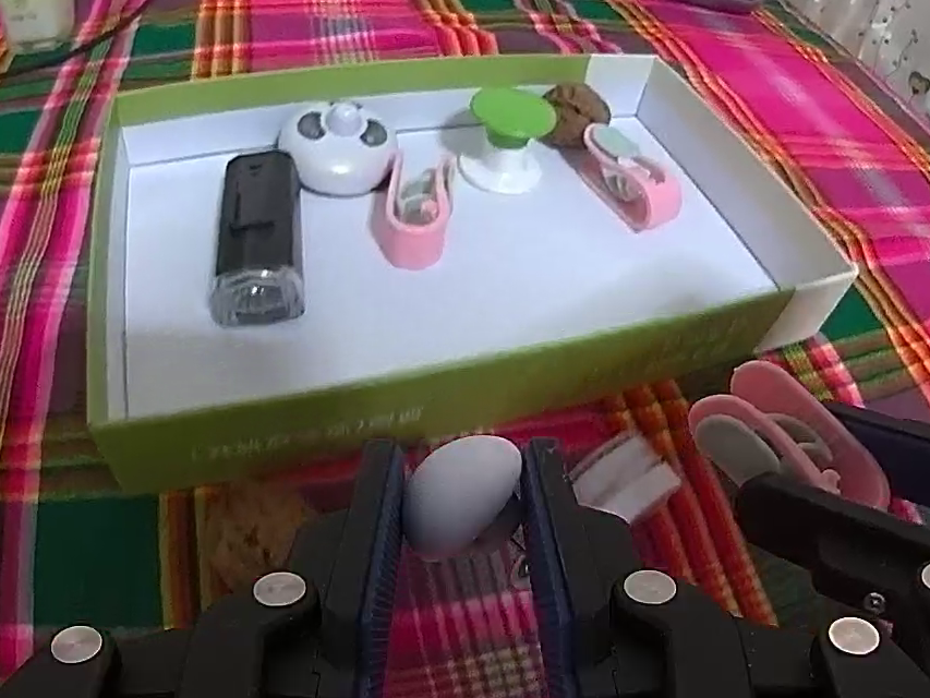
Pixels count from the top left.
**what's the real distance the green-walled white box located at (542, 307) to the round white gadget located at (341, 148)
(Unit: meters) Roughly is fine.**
Approx. 0.09 m

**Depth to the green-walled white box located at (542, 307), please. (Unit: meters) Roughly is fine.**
Approx. 0.22 m

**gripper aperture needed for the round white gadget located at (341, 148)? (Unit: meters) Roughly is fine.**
Approx. 0.04 m

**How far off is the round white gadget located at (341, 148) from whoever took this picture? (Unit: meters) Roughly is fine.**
Approx. 0.24 m

